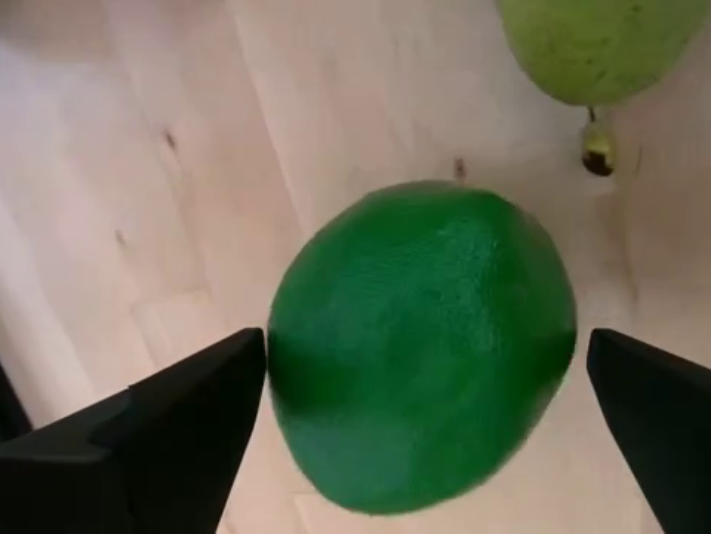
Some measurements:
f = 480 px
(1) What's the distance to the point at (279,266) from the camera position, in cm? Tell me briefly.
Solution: Approximately 16.4 cm.
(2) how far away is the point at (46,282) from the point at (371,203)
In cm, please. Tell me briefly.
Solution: It comes to 18.6 cm.
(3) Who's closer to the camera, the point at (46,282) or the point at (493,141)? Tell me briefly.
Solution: The point at (493,141) sits closer.
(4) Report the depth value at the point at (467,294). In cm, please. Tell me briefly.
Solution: Maybe 8.5 cm.
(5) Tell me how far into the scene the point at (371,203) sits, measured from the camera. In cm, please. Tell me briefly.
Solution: About 10.3 cm.
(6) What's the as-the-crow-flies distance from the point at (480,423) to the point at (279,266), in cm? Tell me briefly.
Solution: Roughly 9.6 cm.
